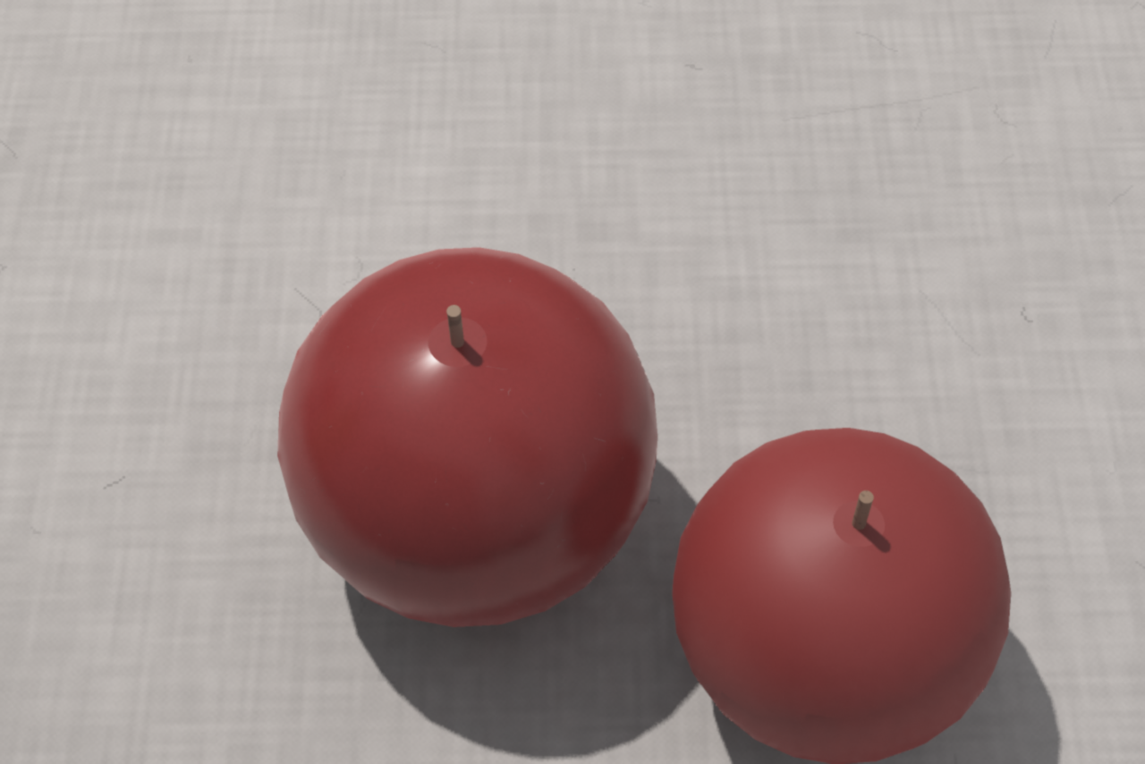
| depth of the spot at pixel x=595, y=562 | 341 millimetres |
| farther from lens, the spot at pixel x=994, y=547 or the spot at pixel x=165, y=530 | The spot at pixel x=165, y=530 |
| the spot at pixel x=666, y=90 depth estimate | 448 millimetres |
| the spot at pixel x=704, y=703 observed depth | 362 millimetres |
